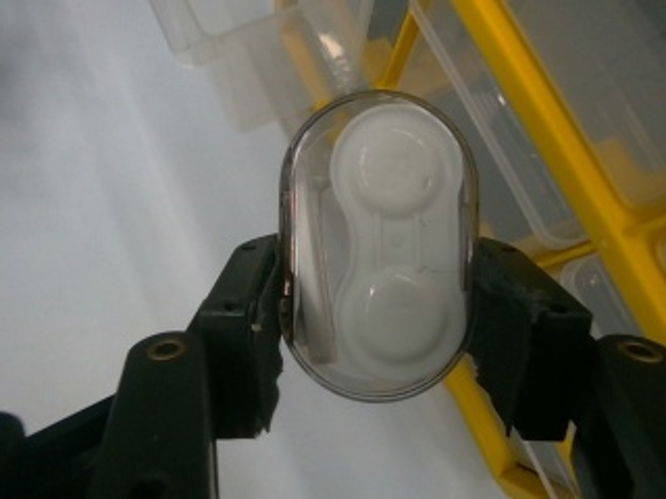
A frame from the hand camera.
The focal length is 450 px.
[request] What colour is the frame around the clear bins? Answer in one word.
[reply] Yellow
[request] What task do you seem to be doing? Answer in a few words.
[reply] Picking up a small clear case
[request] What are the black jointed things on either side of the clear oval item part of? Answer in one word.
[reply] Gripper
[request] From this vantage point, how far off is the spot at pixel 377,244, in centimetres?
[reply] 8
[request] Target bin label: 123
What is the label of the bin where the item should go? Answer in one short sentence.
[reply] The item should go in the bin labelled 123.
